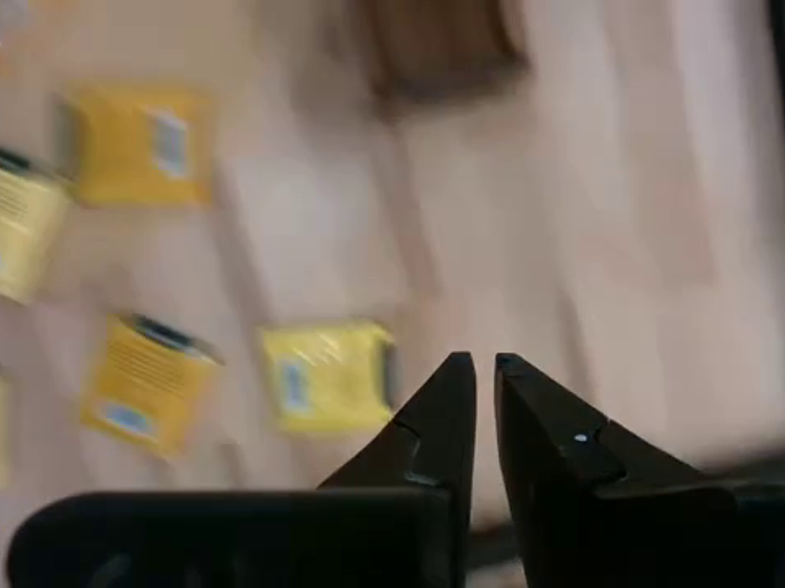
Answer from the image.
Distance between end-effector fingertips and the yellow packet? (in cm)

Approximately 22.3 centimetres

